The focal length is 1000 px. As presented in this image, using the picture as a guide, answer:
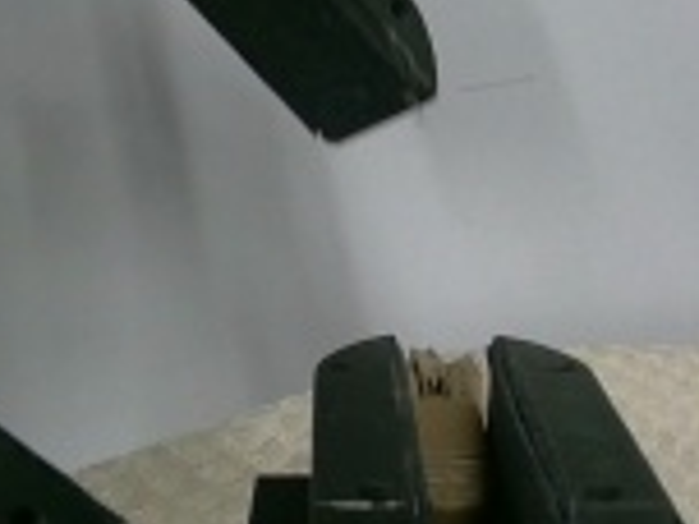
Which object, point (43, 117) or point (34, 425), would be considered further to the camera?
point (43, 117)

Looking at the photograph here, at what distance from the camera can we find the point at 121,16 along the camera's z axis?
197mm

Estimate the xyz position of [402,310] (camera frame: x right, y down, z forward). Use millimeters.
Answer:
(9, 8, 169)

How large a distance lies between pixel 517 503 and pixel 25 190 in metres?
0.129

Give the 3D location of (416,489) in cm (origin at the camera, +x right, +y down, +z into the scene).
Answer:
(0.5, 1.7, 7.4)

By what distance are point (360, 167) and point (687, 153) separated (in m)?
0.058

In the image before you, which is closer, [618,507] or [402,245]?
[618,507]

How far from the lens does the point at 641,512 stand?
0.225 ft

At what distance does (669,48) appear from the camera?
0.619ft

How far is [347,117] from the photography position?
0.456 ft

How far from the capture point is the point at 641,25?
19.1cm

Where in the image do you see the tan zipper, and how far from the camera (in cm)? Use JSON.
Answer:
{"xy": [443, 402], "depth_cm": 9.4}

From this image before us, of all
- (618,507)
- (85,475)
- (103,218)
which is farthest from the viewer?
(103,218)

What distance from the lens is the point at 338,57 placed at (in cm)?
13.2

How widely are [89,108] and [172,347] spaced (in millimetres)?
51

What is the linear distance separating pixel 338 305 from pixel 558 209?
0.042 m

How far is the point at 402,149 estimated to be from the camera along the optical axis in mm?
182

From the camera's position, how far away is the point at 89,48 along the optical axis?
194 mm
